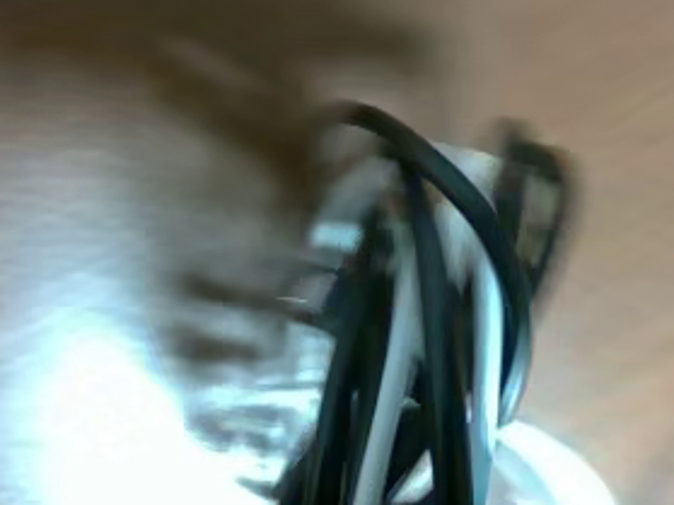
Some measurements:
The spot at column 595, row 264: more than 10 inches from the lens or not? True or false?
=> False
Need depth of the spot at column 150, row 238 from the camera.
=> It's about 17.3 centimeters away.
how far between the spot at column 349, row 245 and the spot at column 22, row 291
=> About 6.9 centimeters.
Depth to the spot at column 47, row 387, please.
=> 17.4 centimeters, roughly.
